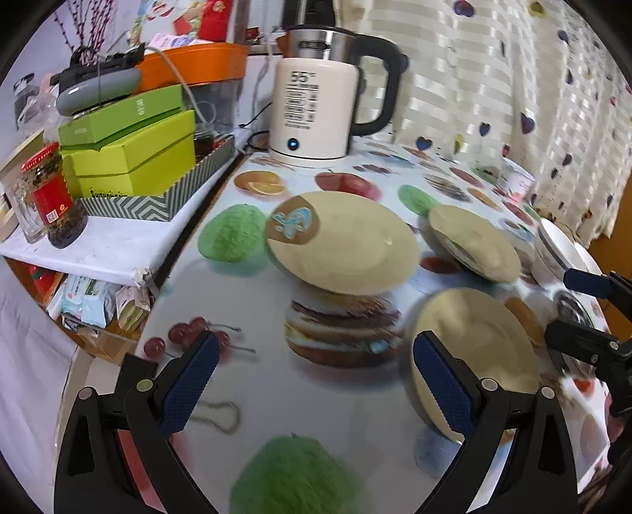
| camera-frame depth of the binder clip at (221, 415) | 12.5 cm |
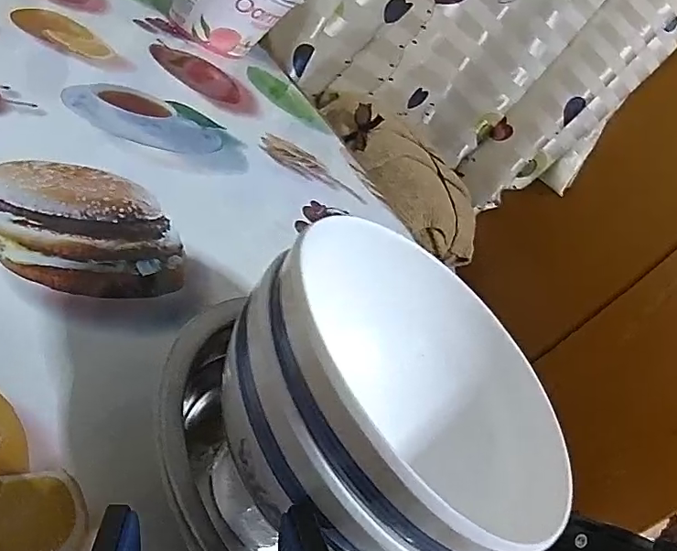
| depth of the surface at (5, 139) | 22.4 cm |
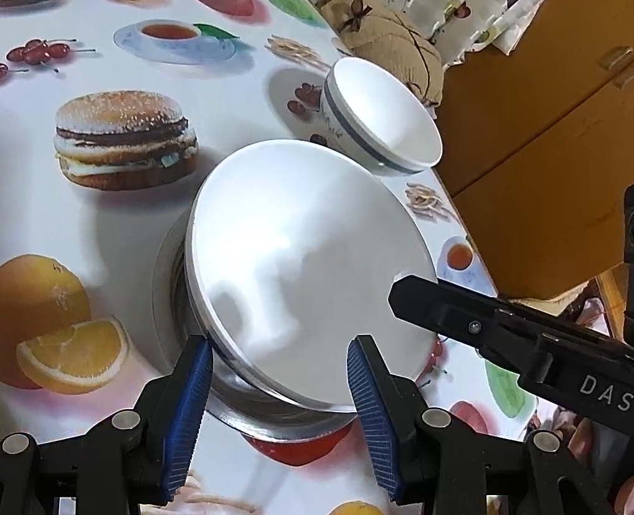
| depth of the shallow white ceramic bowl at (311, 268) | 18.8 cm |
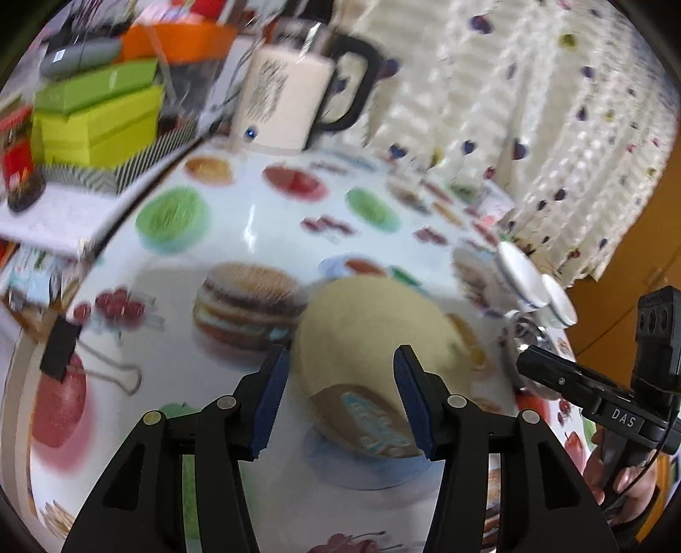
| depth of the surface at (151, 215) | 21.4 cm |
